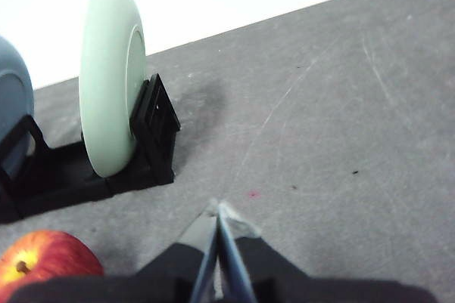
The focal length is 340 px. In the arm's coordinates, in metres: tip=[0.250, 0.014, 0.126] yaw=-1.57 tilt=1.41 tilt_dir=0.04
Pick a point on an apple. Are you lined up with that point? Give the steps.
Apple: at (42, 264)
Spot straight below the gripper: below the image
Gap right in the image ≈ -0.133 m
Gap up in the image ≈ 0.049 m
Image right, in the arm's axes = (cos(yaw), sin(yaw)) = (cos(-1.57), sin(-1.57)) = (0.001, -1.000)
Image up, in the arm's axes = (-sin(yaw), cos(yaw)) = (1.000, 0.001)
Move = gap right * image right + gap up * image up = -0.133 * (0.001, -1.000) + 0.049 * (1.000, 0.001) = (0.049, 0.133) m
Goal = tip + move = (0.250, 0.014) + (0.049, 0.133) = (0.299, 0.147) m
Distance to move = sqrt(0.049^2 + 0.133^2) = 0.142 m
Lined up (within 0.02 m)? 0.142 >= 0.02, so no
